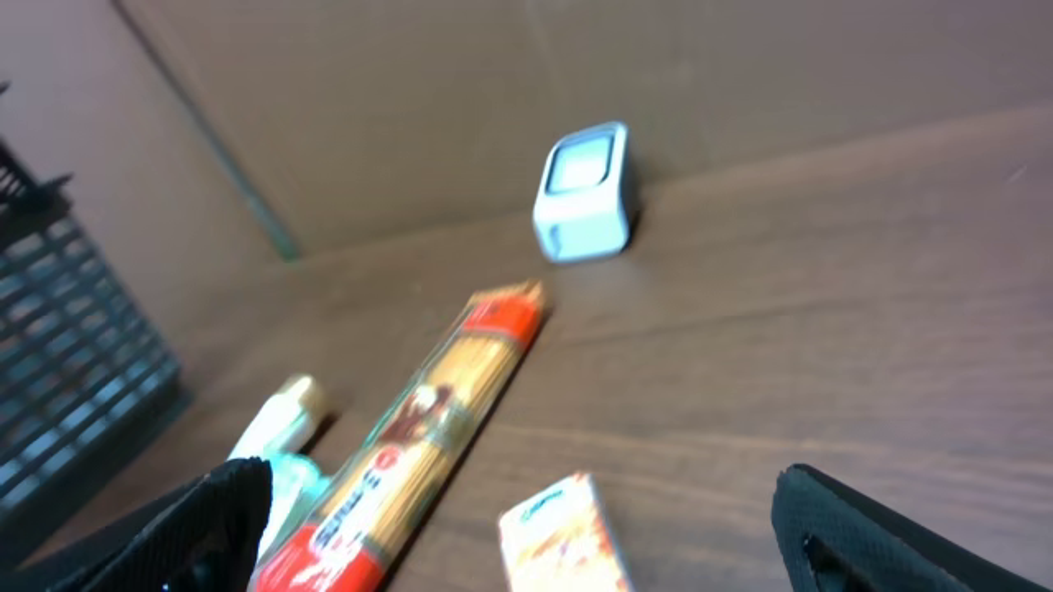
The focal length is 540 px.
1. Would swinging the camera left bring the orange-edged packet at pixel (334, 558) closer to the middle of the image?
yes
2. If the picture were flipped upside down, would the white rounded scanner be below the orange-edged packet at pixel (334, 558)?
yes
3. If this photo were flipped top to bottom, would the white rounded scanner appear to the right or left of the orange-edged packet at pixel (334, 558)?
right
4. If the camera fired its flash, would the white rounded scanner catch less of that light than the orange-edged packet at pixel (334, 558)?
yes
